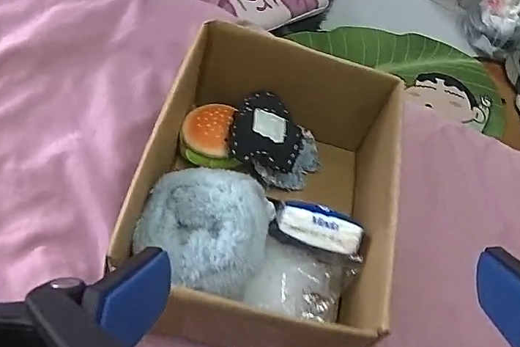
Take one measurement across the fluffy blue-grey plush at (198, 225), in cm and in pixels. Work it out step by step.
Actual size ≈ 7.0 cm
Edge pixels: (142, 212), (265, 242)
Size in the image = sqrt((265 - 142)^2 + (242 - 212)^2) = 127 px
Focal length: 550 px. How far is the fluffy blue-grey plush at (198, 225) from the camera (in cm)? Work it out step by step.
Distance = focal length * actual size / size in the image = 550 * 7.0 / 127 = 30.3 cm
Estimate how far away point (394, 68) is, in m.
1.156
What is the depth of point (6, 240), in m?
0.315
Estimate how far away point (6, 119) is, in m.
0.366
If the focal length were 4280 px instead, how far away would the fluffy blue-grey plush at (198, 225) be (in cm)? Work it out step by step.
Distance = focal length * actual size / size in the image = 4280 * 7.0 / 127 = 235.9 cm
